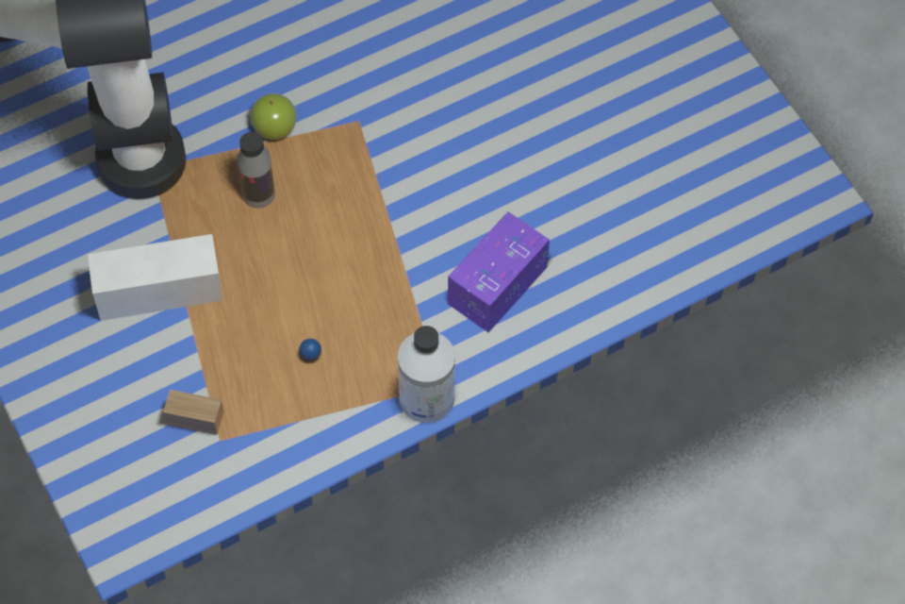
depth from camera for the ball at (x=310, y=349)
2.59m
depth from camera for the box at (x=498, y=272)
2.59m
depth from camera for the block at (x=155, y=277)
2.58m
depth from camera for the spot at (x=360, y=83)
2.81m
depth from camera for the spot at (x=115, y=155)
2.70m
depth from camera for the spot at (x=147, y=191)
2.70m
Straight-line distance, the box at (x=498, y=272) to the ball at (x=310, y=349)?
0.25m
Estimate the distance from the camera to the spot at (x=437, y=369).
2.46m
